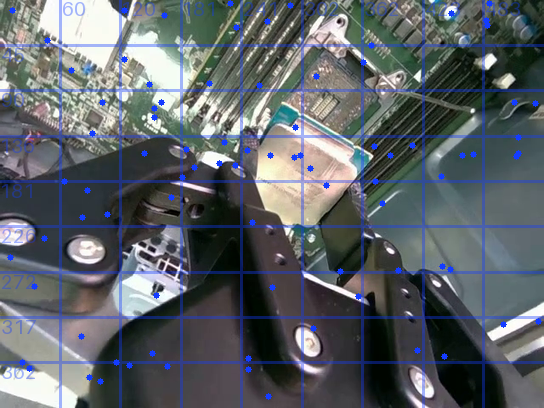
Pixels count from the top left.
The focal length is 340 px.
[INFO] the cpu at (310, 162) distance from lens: 13.9 cm
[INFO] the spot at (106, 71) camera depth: 23.5 cm
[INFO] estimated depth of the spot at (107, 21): 21.0 cm
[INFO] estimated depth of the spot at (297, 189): 14.7 cm
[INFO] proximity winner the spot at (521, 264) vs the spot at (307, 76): the spot at (521, 264)
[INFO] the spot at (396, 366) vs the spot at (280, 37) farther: the spot at (280, 37)
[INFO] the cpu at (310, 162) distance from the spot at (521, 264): 11.9 cm
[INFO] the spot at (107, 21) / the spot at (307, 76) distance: 13.2 cm
